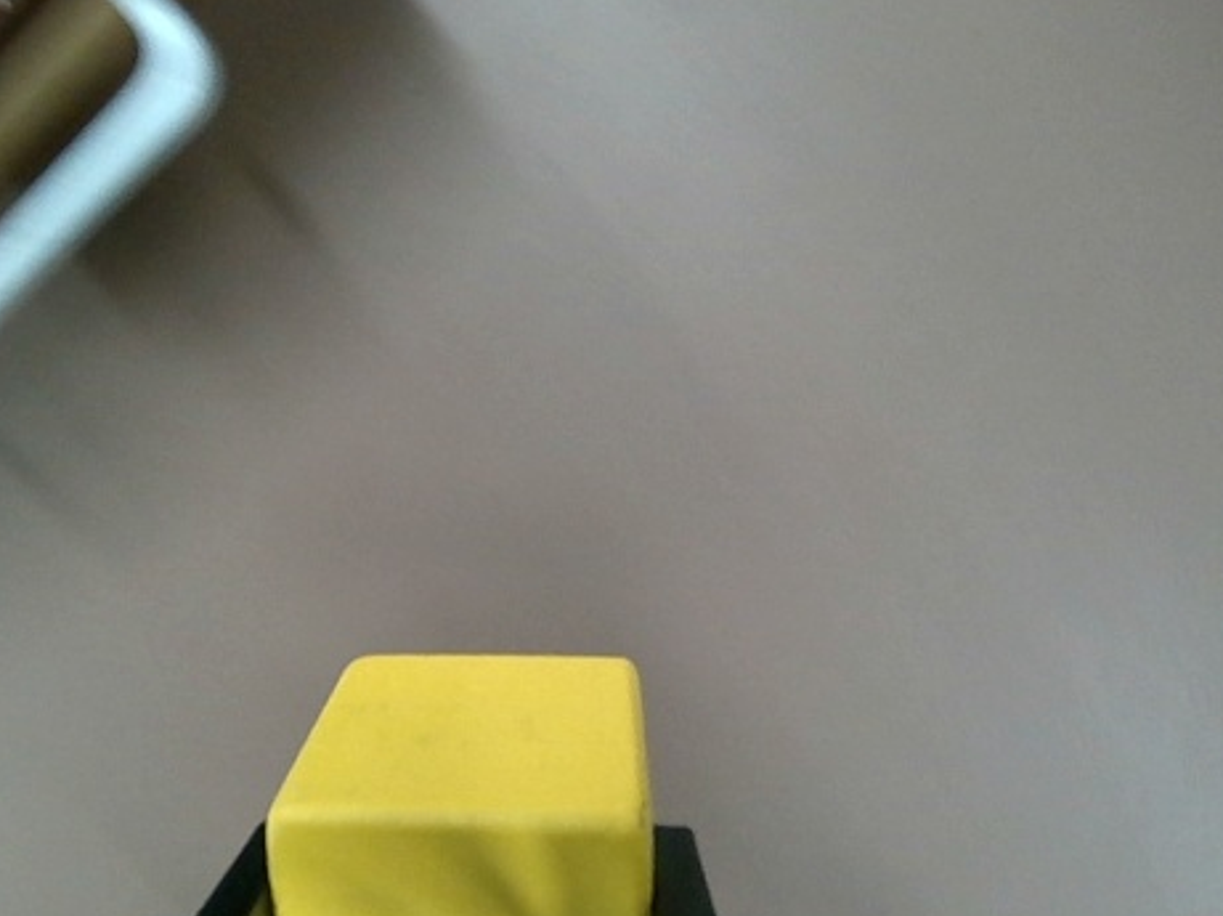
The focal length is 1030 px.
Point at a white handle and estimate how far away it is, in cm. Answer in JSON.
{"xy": [173, 91], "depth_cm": 27.4}
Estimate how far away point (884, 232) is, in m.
0.41
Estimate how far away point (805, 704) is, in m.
0.45
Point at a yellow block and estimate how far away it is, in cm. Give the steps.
Pixel: (462, 816)
Edges: (274, 888), (651, 888)
Size in the image = 651 - 274 = 377 px
Real size ≈ 5.0 cm
Distance = focal length × real size / size in the image = 1030 × 5.0 / 377 = 13.7 cm
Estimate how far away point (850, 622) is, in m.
0.44
